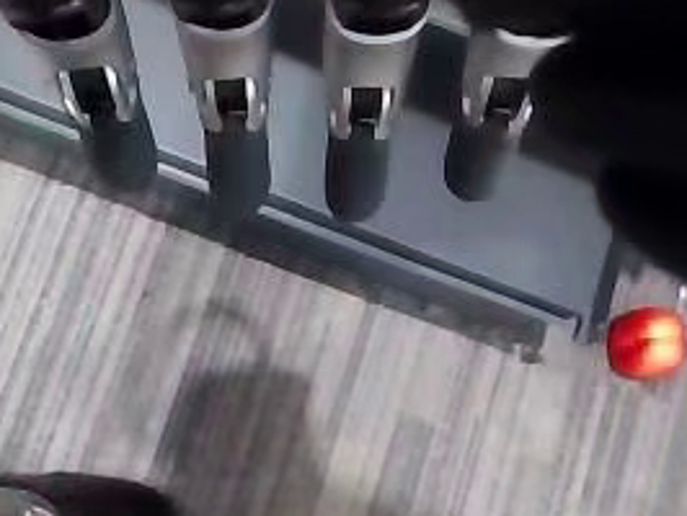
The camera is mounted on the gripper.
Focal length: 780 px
Question: Length of the straight line joining the spot at x=334, y=357 and the spot at x=135, y=483? (Unit: m) Return JSON.
Answer: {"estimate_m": 0.181}

Question: Am I right that the spot at x=631, y=496 is closer to the camera than the spot at x=453, y=233, or not? Return JSON.
Answer: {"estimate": false}

Question: What depth would a depth sensor at the camera report for the spot at x=334, y=357? (Unit: m) Return JSON.
Answer: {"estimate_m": 0.617}

